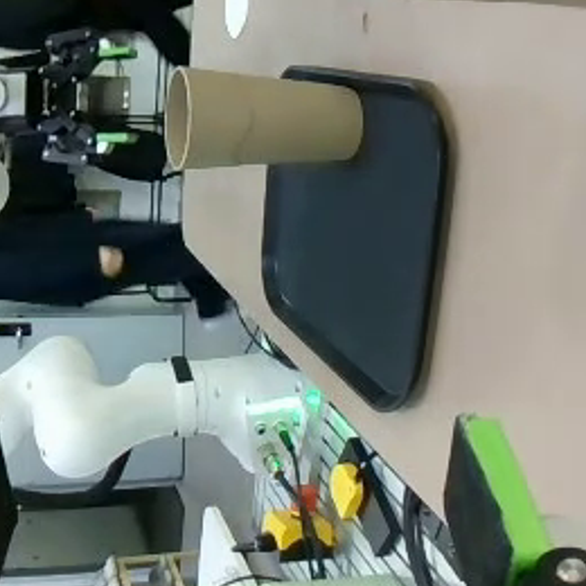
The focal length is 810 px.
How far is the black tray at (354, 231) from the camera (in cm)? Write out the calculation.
Physical size ≈ 26.4 cm
Edges: (333, 368), (374, 78)
Size in the image = √((374 − 333)² + (368 − 78)²) = 293 px
Depth = focal length × physical size ÷ size in the image = 810 × 26.4 ÷ 293 = 73.0 cm
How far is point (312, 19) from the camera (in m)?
0.802
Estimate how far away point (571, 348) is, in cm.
43.6
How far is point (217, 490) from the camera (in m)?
4.230
